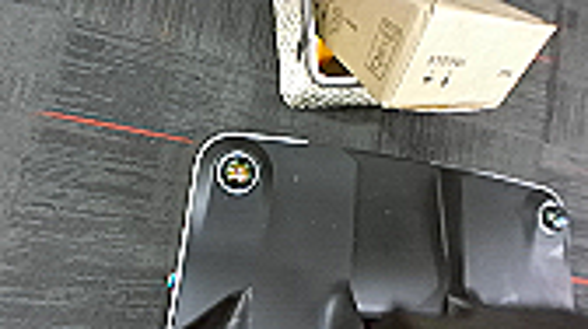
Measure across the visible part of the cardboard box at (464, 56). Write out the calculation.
True span ≈ 31.2 cm
Edge pixels: (341, 56), (533, 56)
Span in pixels = 533 - 341 = 192 px
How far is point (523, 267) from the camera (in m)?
0.514
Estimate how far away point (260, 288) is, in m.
0.401
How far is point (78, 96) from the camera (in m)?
0.603
